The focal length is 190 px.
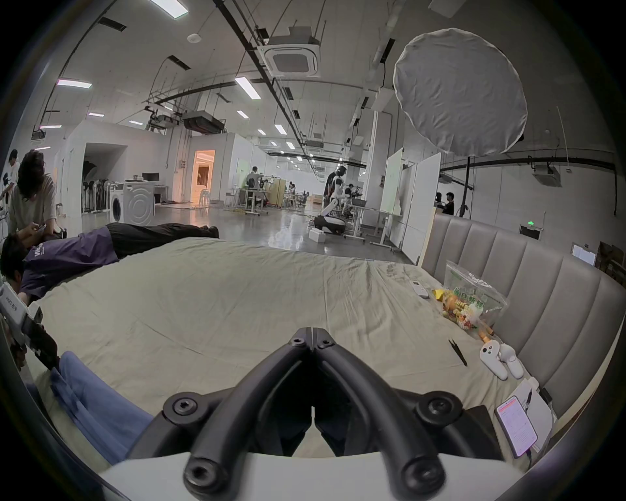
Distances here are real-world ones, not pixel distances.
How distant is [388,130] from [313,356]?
6.791 meters

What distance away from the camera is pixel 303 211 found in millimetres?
6869

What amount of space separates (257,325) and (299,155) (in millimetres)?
7508

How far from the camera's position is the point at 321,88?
4.875 m

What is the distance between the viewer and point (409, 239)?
3.037 meters

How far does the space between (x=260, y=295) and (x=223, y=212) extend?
5.508 metres

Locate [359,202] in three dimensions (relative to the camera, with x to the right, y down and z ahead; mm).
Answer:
(1044, -1080, 3994)

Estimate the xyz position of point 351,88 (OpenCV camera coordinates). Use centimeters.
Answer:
(131.1, -549.5, 461.8)

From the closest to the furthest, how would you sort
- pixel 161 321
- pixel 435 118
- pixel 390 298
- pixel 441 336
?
1. pixel 161 321
2. pixel 441 336
3. pixel 390 298
4. pixel 435 118

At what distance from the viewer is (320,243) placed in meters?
3.217

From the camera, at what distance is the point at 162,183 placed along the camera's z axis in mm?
5282

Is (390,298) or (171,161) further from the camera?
(171,161)

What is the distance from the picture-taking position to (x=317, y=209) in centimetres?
686.3

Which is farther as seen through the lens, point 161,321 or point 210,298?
point 210,298

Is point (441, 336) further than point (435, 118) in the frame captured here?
No

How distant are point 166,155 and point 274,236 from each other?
6.320 meters

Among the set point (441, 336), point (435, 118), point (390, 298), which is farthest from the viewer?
point (435, 118)

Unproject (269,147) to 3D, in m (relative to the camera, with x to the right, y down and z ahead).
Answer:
(-1.841, -4.346, 6.928)

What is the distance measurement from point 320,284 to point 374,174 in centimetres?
548.1

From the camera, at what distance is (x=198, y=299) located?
450 millimetres

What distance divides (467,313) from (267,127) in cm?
837.0

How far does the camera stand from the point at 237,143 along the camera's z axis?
6069mm

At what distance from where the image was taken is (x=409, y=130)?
5164 millimetres
